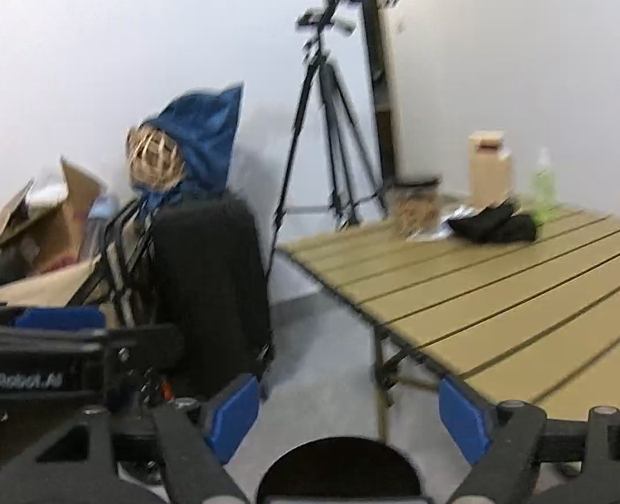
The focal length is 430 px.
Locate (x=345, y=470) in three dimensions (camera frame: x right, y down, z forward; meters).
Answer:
(0.048, 0.324, 0.574)

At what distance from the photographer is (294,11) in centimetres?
126.2

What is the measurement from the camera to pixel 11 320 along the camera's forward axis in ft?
0.594

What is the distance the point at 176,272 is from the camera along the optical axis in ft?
3.187

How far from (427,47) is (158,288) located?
2467mm

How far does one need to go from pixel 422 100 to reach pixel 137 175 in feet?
7.530

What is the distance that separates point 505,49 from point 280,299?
177.3cm

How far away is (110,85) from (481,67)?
6.514 feet

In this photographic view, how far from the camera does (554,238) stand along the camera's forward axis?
0.579 metres

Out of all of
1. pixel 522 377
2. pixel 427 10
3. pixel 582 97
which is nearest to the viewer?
pixel 522 377

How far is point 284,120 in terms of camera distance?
1.359 metres

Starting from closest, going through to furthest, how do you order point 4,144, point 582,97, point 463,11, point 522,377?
point 522,377
point 4,144
point 582,97
point 463,11

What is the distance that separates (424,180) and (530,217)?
178mm

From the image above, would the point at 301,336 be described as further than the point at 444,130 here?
No

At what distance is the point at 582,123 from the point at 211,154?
1.649 metres

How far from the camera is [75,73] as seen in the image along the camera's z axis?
106.5cm

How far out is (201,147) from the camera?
1.071 m

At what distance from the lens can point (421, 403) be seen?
994 mm

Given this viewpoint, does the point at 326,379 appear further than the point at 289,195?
No

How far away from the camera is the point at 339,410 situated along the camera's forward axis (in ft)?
3.378

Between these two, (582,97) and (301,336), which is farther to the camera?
(582,97)

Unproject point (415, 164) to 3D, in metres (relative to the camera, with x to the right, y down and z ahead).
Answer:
(0.789, -0.676, 3.126)

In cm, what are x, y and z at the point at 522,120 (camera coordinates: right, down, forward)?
(111.1, -72.6, 199.3)
